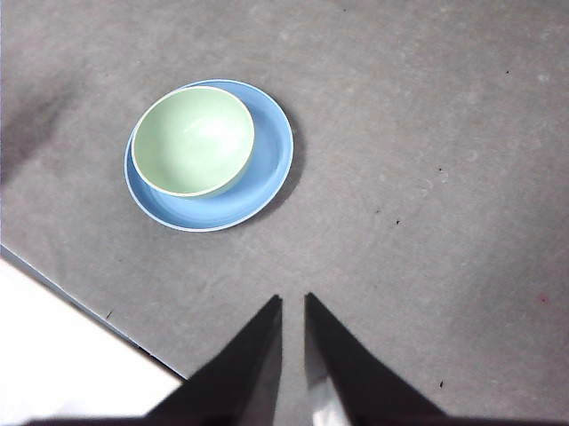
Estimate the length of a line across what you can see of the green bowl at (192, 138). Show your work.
Actual size ≈ 12.5 cm
Edge pixels: (192, 87), (192, 196)
Size in pixels = 196 − 87 = 109 px
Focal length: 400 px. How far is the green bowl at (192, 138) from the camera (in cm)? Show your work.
Depth = focal length × actual size ÷ size in pixels = 400 × 12.5 ÷ 109 = 45.9 cm
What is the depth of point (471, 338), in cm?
39.7
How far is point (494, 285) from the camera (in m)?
0.41
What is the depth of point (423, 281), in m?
0.42
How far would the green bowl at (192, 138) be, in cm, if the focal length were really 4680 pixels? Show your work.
Depth = focal length × actual size ÷ size in pixels = 4680 × 12.5 ÷ 109 = 536.7 cm
